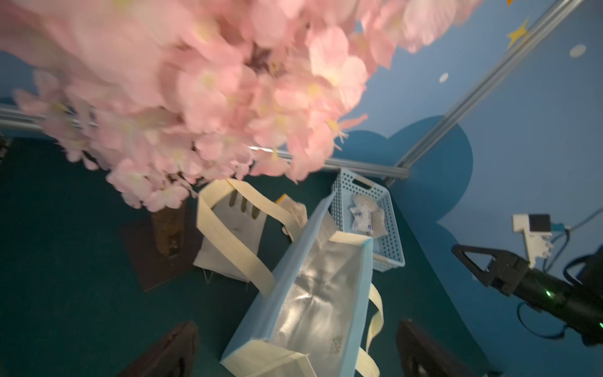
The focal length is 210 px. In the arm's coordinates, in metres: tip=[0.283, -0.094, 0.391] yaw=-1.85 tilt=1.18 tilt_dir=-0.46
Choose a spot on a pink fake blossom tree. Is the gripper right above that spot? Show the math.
Pink fake blossom tree: pixel (212, 91)
Where the gripper would land: (209, 369)
Error right in the picture: about -0.062 m
Error up in the picture: about 0.090 m
Picture right, in the arm's axes = (cos(yaw), sin(yaw)) = (cos(-1.85), sin(-1.85)) = (-0.276, -0.961)
Picture up, in the arm's axes = (-sin(yaw), cos(yaw)) = (0.961, -0.276)
Move = error right * picture right + error up * picture up = -0.062 * (-0.276, -0.961) + 0.090 * (0.961, -0.276) = (0.104, 0.035) m
New position = tip + move = (0.283, -0.094) + (0.104, 0.035) = (0.387, -0.059) m
Length of the move = sqrt(0.104^2 + 0.035^2) = 0.110 m
Lined up (within 0.02 m)? 0.110 >= 0.02, so no
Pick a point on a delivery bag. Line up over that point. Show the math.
Delivery bag: pixel (319, 293)
Where the gripper would land: (209, 369)
Error right in the picture: about 0.189 m
Error up in the picture: about 0.125 m
Picture right, in the arm's axes = (cos(yaw), sin(yaw)) = (cos(-1.85), sin(-1.85)) = (-0.276, -0.961)
Picture up, in the arm's axes = (-sin(yaw), cos(yaw)) = (0.961, -0.276)
Move = error right * picture right + error up * picture up = 0.189 * (-0.276, -0.961) + 0.125 * (0.961, -0.276) = (0.068, -0.216) m
New position = tip + move = (0.283, -0.094) + (0.068, -0.216) = (0.351, -0.310) m
Length of the move = sqrt(0.068^2 + (-0.216)^2) = 0.226 m
Lined up to begin with (within 0.02 m)? 0.226 >= 0.02, so no
